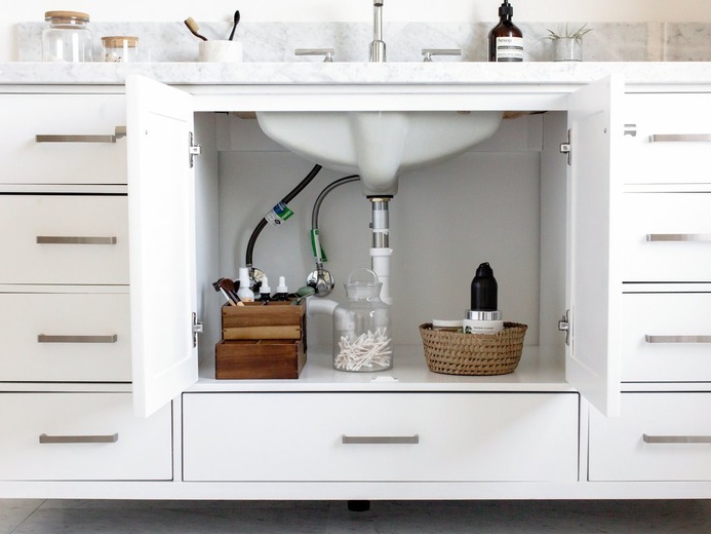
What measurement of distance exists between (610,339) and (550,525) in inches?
23.7

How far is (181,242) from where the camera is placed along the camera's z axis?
1.58 meters

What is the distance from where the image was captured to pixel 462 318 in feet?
6.96

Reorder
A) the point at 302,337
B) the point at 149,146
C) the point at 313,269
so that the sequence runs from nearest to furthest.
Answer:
the point at 149,146
the point at 302,337
the point at 313,269

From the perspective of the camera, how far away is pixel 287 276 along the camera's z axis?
2130mm

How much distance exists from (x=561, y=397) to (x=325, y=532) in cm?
54

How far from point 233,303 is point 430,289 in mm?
546

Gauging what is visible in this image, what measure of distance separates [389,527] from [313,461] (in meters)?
0.28

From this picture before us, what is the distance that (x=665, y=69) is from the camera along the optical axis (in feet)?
5.09

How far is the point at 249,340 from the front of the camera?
1733 mm

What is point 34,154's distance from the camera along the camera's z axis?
5.21 ft

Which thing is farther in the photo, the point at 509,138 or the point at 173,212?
the point at 509,138

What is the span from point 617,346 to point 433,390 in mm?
378

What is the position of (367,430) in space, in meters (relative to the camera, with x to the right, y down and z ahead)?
(0.02, 0.30, 1.61)

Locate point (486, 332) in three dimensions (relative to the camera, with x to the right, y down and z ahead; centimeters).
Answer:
(26, 13, 176)

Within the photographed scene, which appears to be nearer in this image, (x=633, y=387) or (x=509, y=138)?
(x=633, y=387)

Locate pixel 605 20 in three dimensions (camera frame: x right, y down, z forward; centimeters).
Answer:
(59, -58, 207)

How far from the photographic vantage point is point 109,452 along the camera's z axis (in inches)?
63.7

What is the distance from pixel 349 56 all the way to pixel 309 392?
845 millimetres

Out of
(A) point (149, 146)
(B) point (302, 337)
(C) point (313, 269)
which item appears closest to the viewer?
(A) point (149, 146)

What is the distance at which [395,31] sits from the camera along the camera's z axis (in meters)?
2.05

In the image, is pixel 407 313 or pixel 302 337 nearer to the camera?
pixel 302 337

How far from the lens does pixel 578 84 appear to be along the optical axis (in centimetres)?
159
